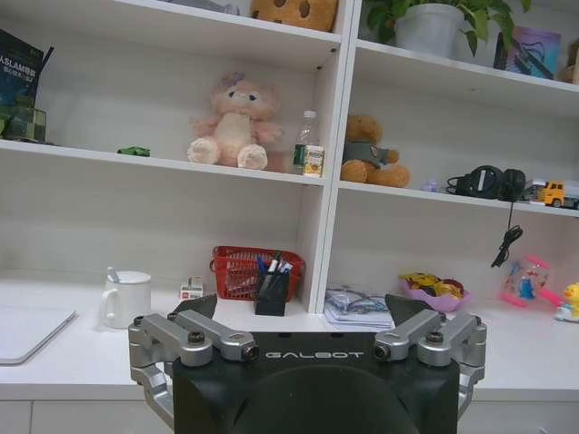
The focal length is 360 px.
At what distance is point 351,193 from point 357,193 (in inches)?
0.84

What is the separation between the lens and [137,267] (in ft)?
3.44

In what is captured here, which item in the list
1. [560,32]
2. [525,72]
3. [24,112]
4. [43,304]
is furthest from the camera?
[560,32]

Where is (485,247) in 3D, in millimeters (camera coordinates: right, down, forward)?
(694, 108, 1259)

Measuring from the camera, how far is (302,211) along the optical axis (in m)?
1.09

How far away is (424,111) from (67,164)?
1.09 meters

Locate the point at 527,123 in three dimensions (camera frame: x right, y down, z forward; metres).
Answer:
(0.831, -0.329, 1.245)

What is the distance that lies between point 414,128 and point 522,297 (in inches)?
26.74

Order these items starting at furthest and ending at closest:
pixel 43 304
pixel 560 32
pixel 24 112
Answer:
pixel 560 32 → pixel 24 112 → pixel 43 304

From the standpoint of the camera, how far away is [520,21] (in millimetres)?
1167

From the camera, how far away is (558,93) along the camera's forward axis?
102.3cm

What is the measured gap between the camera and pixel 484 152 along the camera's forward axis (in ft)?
4.02

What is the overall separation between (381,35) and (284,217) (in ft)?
1.98

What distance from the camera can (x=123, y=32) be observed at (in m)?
0.92

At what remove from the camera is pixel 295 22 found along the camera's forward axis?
2.975 ft

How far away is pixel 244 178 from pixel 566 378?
900mm

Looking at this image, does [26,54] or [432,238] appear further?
[432,238]

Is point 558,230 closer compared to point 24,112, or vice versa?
point 24,112

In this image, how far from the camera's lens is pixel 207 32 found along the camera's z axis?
86.4 centimetres

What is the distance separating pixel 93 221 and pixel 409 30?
1.02m

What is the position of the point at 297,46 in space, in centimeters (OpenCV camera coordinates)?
(2.1, -43.2, 90.2)

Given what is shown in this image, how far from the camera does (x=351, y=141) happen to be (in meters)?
1.05
